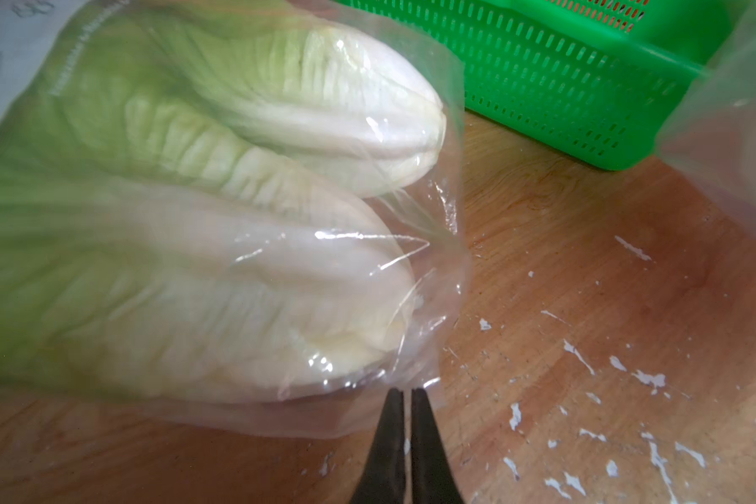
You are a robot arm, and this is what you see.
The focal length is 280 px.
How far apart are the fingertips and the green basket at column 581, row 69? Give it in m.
0.219 meters
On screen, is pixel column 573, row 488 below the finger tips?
yes
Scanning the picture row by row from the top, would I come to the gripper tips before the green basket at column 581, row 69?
no
